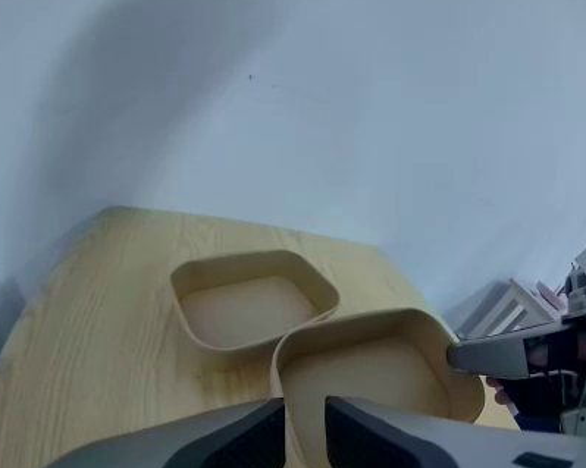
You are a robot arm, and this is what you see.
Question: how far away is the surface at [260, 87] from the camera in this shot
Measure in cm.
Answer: 33.4 centimeters.

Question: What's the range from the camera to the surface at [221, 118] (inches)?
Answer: 13.5 inches.

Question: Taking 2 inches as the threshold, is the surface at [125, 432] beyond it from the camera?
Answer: Yes.

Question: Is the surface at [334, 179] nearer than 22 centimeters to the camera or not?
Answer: No.

